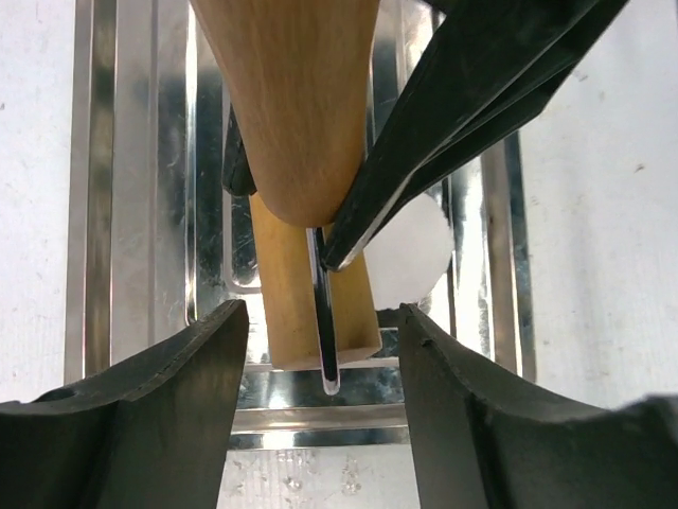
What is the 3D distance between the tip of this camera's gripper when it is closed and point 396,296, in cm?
12.2

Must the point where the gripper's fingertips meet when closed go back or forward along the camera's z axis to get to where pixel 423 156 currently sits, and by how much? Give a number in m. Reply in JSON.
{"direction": "back", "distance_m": 0.052}

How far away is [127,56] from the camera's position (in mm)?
278

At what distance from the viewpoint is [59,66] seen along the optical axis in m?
0.276

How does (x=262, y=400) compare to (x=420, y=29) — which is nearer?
(x=262, y=400)

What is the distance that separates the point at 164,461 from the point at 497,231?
235mm

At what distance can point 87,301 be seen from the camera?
10.27 inches

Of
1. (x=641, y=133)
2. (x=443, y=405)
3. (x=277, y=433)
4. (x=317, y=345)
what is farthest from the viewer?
(x=641, y=133)

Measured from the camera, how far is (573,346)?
26.8 cm

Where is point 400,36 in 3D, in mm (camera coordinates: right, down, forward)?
(38, -134, 284)

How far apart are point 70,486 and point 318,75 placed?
0.241ft

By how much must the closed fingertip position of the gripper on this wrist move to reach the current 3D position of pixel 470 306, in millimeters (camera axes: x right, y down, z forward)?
(82, 12, 116)

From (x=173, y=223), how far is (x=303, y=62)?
0.208 metres

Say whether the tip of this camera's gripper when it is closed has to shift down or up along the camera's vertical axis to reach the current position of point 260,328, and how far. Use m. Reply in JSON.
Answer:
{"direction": "down", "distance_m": 0.023}

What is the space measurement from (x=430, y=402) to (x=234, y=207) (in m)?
0.206

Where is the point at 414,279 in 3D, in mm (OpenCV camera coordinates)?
(44, 14, 265)

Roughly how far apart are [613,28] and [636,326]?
18.8 cm

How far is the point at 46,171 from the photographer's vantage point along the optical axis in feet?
0.883

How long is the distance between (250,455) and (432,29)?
0.904 feet

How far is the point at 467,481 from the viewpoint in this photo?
2.49 inches

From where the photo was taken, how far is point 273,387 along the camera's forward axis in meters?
0.259

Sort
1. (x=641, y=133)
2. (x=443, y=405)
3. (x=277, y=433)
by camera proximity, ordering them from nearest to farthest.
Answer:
1. (x=443, y=405)
2. (x=277, y=433)
3. (x=641, y=133)

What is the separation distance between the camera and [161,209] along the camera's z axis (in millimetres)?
268

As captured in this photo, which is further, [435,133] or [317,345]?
[317,345]

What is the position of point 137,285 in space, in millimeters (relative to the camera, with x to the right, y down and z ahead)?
(-117, 18, 263)

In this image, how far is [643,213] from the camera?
0.914ft
